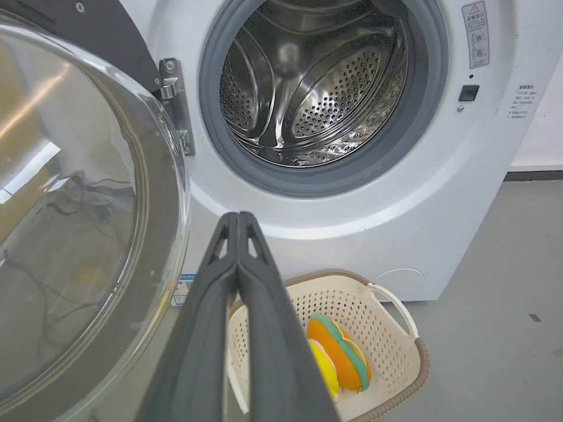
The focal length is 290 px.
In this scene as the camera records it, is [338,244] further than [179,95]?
Yes

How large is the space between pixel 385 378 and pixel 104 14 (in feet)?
2.121

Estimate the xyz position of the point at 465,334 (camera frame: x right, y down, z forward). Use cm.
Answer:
(38.7, 26.1, 65.3)

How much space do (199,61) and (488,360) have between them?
29.76 inches

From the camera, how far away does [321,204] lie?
0.517m

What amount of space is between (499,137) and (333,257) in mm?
319

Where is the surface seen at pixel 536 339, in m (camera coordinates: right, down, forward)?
(0.529, 0.268, 0.646)

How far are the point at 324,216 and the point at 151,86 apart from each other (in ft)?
1.152

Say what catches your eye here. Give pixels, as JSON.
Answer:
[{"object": "door", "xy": [17, 193]}]

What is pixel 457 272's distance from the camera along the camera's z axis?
79.2cm

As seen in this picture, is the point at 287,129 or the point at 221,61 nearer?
the point at 221,61

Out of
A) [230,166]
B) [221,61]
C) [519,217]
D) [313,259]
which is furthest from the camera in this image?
[519,217]

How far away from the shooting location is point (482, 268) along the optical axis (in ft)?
2.630

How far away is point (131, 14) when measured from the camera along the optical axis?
30.5 centimetres

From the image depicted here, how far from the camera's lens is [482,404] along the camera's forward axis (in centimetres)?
54.3

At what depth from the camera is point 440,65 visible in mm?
391

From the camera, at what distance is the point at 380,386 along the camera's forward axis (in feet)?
1.714

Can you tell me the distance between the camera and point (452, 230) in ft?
1.815
